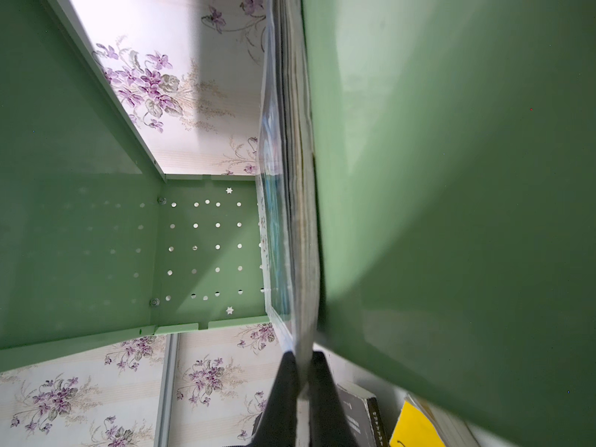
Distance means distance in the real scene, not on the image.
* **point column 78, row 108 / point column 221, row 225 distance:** 20.3 cm
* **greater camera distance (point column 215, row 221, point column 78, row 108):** Point column 215, row 221
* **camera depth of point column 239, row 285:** 34.6 cm
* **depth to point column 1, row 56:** 12.7 cm
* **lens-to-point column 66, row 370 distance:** 69.9 cm
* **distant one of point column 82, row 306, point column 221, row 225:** Point column 221, row 225
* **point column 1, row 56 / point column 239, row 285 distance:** 27.9 cm
